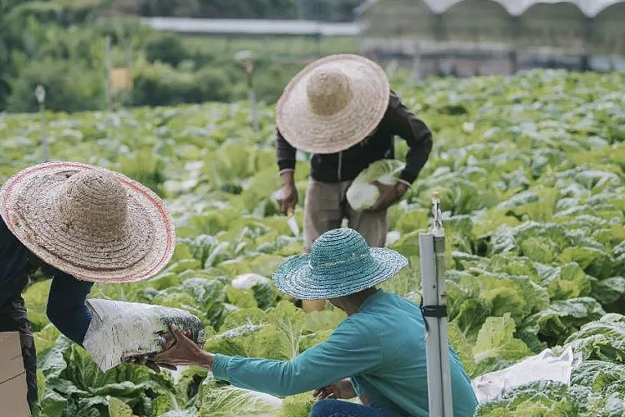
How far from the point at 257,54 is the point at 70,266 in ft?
107

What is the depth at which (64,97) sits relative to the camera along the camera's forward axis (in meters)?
31.3

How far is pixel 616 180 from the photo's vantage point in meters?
7.32

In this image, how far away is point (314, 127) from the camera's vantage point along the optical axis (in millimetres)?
4999

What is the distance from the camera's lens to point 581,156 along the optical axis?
8367mm

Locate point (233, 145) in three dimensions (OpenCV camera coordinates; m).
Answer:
(-0.77, -0.61, 9.56)

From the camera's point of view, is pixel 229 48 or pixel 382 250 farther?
pixel 229 48

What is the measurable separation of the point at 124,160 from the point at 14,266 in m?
7.10

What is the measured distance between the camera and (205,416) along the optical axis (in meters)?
3.94

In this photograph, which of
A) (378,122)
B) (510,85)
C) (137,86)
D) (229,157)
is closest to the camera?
(378,122)

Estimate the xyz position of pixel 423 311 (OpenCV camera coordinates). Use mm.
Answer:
(285, 265, 2540)

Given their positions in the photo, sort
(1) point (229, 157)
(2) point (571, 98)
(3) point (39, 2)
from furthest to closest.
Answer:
(3) point (39, 2) → (2) point (571, 98) → (1) point (229, 157)

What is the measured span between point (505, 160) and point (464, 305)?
13.9 ft

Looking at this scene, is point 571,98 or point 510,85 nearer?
point 571,98

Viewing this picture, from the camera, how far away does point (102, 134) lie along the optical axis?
14052 millimetres

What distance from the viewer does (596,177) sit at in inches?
296

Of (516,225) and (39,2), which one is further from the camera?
(39,2)

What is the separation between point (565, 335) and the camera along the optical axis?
15.5 ft

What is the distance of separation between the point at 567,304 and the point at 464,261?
0.86m

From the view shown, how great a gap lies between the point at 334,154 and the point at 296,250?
1.06m

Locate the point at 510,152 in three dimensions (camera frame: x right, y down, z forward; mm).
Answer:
(1809, -509, 9094)

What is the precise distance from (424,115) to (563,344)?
27.4 feet

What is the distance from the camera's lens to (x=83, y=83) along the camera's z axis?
102ft
